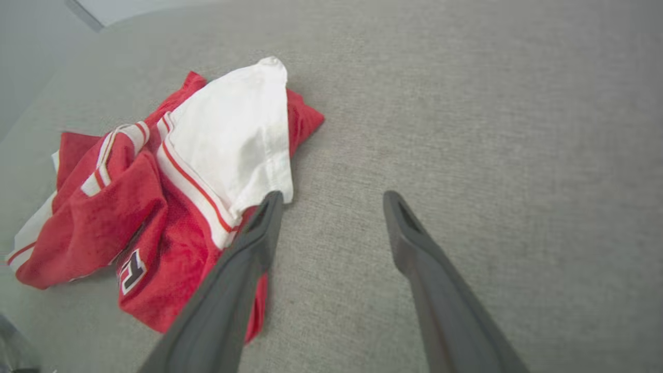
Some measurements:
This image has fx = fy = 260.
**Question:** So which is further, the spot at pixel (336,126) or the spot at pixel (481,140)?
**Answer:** spot at pixel (336,126)

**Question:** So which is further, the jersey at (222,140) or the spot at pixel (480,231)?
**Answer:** jersey at (222,140)

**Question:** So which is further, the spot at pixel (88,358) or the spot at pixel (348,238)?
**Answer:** spot at pixel (88,358)

